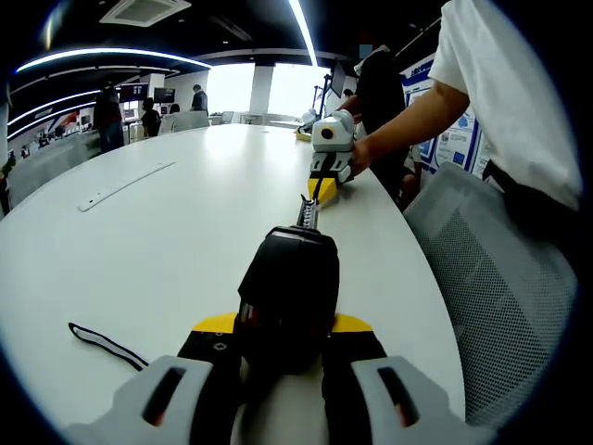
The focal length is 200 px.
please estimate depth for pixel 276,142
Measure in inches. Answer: 33.6 in
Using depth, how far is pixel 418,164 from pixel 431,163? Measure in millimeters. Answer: 270 mm
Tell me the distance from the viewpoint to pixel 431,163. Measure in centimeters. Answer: 179.5 cm
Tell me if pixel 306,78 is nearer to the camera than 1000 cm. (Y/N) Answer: Y
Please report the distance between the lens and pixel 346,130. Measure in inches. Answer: 12.8 in
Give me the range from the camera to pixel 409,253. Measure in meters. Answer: 0.247 m
